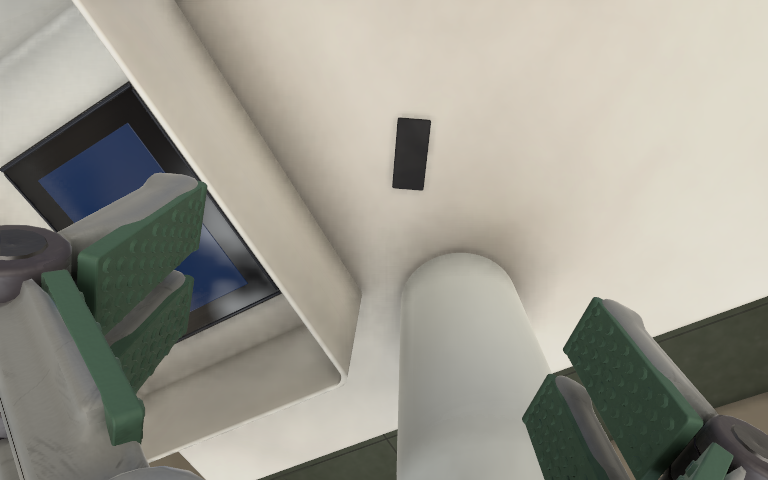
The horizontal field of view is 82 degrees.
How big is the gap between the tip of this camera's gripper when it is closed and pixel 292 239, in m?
0.186

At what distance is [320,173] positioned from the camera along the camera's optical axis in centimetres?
35.2

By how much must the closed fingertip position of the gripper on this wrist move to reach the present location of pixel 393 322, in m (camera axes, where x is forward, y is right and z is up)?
(0.272, 0.009, -0.053)

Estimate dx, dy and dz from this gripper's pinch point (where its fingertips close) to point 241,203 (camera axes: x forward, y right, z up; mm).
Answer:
(131, -84, 44)

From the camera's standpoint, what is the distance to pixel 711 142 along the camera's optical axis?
328 millimetres

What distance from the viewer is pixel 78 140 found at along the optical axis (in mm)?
340

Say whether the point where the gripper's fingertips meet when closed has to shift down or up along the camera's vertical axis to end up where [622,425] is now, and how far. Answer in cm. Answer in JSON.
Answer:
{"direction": "down", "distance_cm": 2.2}

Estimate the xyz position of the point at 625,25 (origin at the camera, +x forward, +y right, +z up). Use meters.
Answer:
(0.299, 0.163, 0.144)

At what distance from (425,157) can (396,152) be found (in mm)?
22

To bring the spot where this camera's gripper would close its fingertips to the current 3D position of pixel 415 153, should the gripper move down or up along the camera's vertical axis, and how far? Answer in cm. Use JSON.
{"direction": "up", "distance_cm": 8.8}

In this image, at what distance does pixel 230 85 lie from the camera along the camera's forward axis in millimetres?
327

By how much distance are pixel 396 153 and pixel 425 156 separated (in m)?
0.022

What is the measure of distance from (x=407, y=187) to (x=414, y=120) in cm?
5.2

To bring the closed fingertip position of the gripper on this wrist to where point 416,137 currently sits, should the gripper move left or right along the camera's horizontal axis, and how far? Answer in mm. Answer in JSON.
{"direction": "right", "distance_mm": 25}

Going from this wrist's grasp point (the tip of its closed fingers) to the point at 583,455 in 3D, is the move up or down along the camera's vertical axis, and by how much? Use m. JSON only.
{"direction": "down", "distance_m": 0.034}

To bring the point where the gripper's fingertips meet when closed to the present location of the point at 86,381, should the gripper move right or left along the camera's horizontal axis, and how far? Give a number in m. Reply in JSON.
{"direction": "left", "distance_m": 0.037}

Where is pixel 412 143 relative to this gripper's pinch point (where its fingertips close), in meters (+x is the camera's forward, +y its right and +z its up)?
(0.201, 0.022, 0.095)

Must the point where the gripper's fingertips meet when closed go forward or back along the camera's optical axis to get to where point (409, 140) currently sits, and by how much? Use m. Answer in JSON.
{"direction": "forward", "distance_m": 0.200}

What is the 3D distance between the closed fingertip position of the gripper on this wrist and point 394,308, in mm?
269

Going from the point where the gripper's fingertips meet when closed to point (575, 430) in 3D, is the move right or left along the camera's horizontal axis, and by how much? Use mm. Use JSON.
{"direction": "right", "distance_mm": 53}
